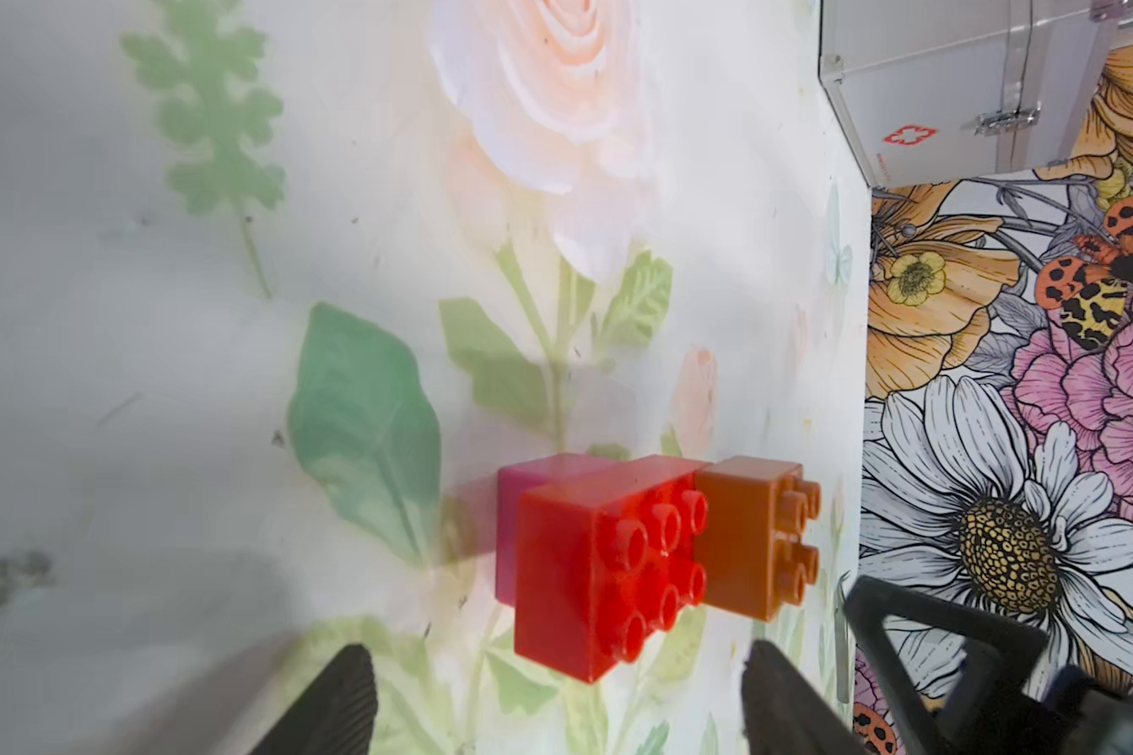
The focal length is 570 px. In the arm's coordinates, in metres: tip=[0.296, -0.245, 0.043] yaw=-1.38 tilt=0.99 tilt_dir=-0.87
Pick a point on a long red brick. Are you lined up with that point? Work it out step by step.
Long red brick: pixel (603, 568)
Going straight down, the gripper lands at: (410, 607)
Gap right in the image ≈ 0.016 m
Gap up in the image ≈ 0.012 m
Image right, in the arm's axes = (cos(yaw), sin(yaw)) = (cos(-1.38), sin(-1.38)) = (0.190, -0.982)
Image up, in the arm's axes = (-sin(yaw), cos(yaw)) = (0.982, 0.190)
Move = gap right × image right + gap up × image up = 0.016 × (0.190, -0.982) + 0.012 × (0.982, 0.190) = (0.015, -0.013) m
New position = tip + move = (0.296, -0.245) + (0.015, -0.013) = (0.311, -0.258) m
Distance to move = √(0.015² + (-0.013)²) = 0.01985 m
Lined up (within 0.02 m)? 0.01985 < 0.02, so yes
